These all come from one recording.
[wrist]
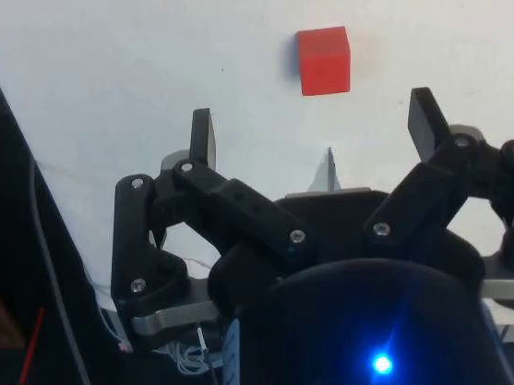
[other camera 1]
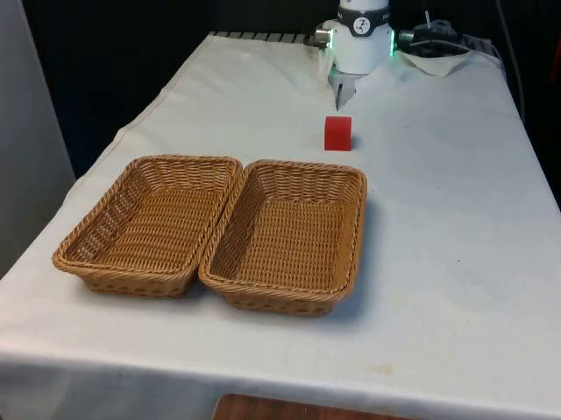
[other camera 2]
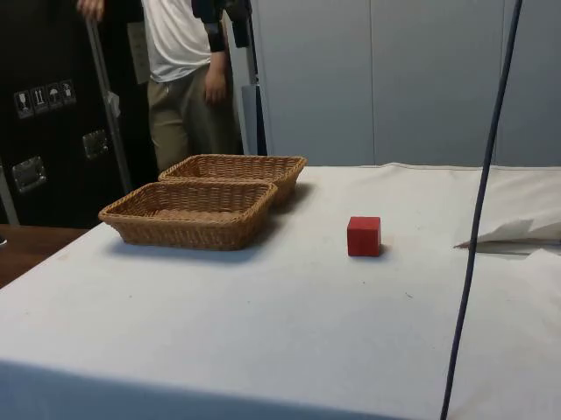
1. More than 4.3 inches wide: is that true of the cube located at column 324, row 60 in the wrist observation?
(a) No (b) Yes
a
